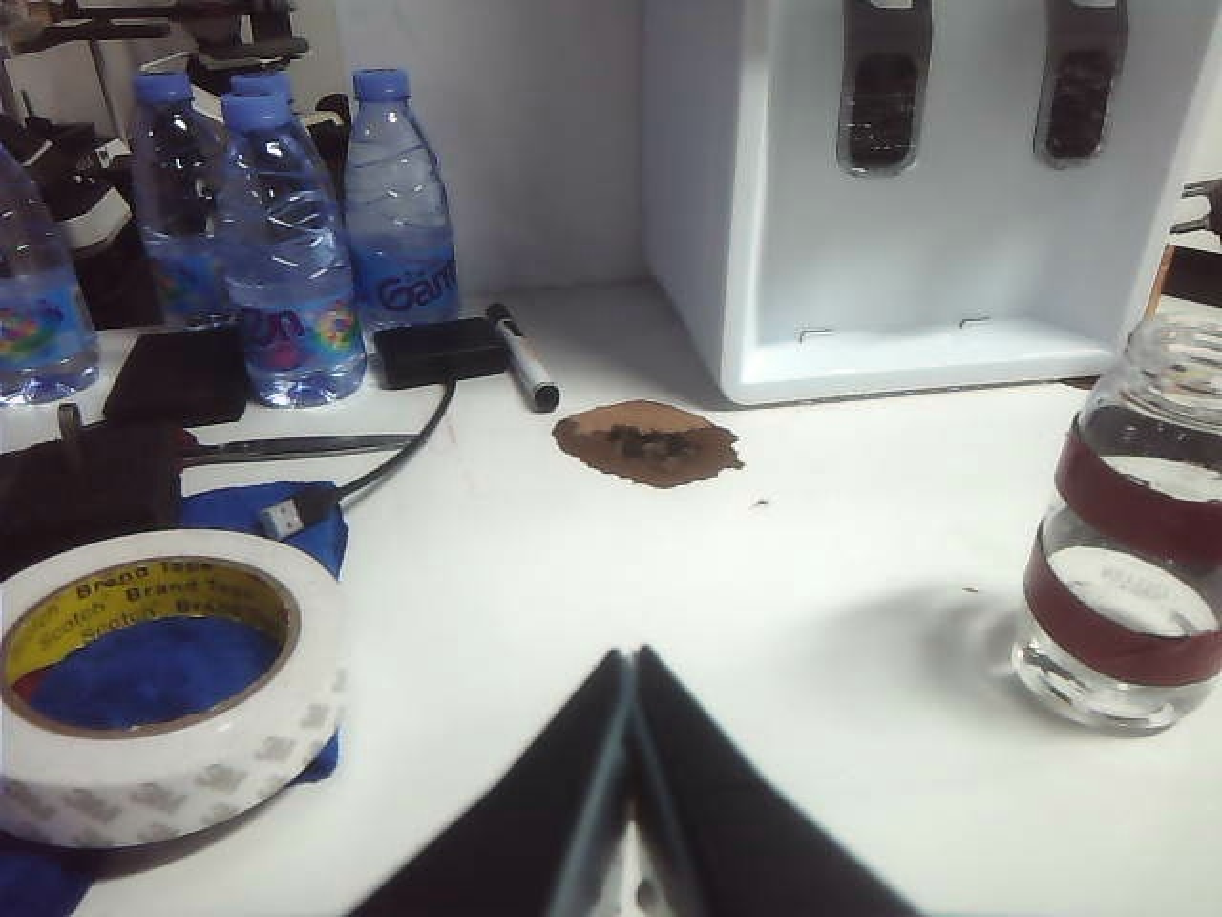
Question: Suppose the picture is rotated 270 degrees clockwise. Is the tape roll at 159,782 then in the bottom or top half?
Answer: Bottom

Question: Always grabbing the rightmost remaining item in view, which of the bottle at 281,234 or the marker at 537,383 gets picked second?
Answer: The bottle

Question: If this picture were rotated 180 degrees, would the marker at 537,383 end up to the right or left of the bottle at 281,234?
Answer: Left

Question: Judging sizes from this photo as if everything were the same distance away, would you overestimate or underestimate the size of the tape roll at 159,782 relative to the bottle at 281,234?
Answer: Overestimate

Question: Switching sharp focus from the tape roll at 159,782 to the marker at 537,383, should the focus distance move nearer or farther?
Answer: Farther

